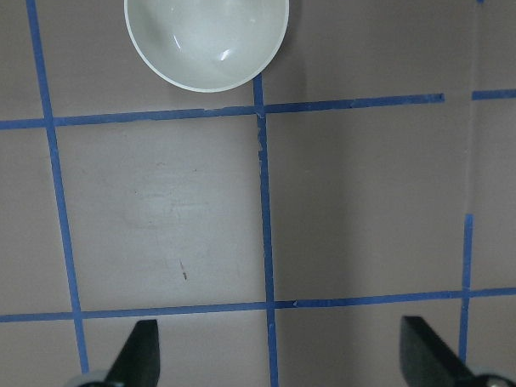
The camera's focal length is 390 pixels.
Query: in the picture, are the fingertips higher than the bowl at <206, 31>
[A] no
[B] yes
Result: A
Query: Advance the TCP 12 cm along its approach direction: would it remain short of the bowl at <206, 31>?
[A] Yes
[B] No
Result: A
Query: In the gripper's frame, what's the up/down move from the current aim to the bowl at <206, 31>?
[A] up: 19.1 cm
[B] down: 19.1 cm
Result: A
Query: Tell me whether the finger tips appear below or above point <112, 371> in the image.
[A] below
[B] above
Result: B
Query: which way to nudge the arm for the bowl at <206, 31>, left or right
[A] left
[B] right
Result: A
